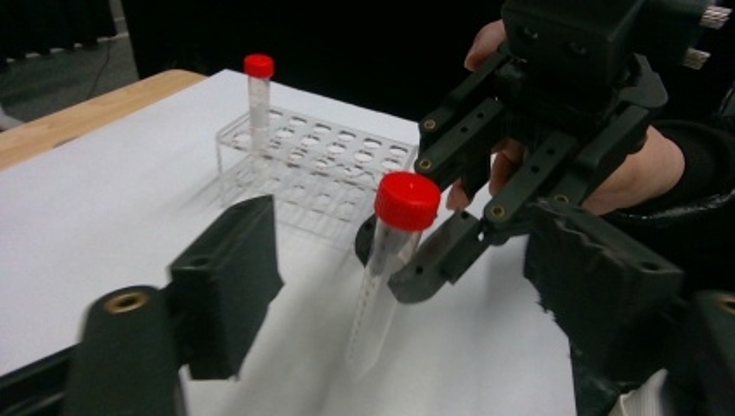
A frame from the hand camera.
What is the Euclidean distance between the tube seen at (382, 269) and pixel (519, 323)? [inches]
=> 7.8 in
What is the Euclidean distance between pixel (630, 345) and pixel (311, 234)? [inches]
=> 10.9 in
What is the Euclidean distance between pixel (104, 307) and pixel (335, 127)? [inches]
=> 11.5 in
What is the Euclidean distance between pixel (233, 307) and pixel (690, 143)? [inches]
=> 11.5 in
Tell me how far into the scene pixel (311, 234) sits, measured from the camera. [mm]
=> 330 mm
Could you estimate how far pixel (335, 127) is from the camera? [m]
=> 0.340 m
